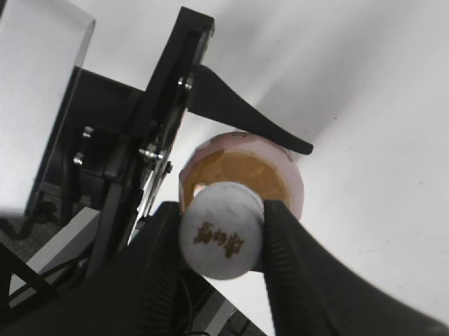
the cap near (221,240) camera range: 10.9 centimetres
